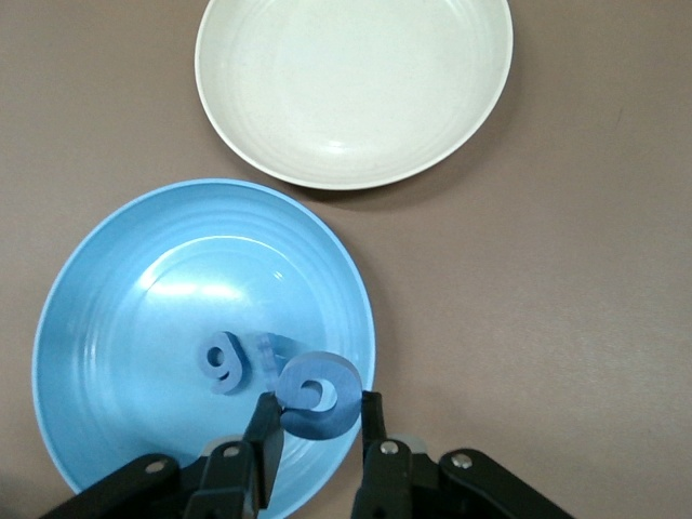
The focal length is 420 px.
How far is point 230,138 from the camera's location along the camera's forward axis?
0.256m

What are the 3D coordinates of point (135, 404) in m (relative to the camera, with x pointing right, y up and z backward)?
(-0.128, -0.087, -0.250)

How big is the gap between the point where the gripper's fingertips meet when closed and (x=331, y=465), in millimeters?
68

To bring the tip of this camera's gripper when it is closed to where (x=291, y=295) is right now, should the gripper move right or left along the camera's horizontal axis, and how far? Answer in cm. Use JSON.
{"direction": "left", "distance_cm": 2.4}

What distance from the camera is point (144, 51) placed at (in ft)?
1.009

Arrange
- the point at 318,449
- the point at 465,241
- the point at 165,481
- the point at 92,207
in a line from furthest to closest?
1. the point at 92,207
2. the point at 465,241
3. the point at 318,449
4. the point at 165,481

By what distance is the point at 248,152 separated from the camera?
25.6cm

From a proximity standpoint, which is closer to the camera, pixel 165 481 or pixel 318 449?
pixel 165 481

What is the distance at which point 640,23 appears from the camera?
0.268 metres

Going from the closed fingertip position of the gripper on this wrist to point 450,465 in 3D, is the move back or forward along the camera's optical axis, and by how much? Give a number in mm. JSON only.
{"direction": "back", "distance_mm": 57}

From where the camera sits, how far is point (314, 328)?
249mm

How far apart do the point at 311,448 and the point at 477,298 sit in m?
0.127

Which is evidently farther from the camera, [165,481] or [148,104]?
[148,104]

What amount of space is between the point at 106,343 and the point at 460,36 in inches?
11.79

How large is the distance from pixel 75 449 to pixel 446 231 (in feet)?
0.816

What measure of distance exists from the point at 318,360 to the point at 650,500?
0.204 metres

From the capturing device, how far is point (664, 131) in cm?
25.3

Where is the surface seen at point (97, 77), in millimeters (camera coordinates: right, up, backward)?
(-186, 136, -307)

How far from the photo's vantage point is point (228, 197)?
0.839ft

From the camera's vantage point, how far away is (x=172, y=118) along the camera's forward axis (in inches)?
11.56

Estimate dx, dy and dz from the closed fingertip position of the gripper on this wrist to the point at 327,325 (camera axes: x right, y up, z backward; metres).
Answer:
(-0.002, 0.022, -0.083)

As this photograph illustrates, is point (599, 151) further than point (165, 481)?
Yes

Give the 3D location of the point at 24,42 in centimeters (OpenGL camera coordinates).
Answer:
(-25.0, 16.9, -32.1)

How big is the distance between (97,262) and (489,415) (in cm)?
24.9

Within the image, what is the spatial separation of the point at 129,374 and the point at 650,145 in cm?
34.8

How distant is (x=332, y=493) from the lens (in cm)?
23.6

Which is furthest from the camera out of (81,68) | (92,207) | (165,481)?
(81,68)
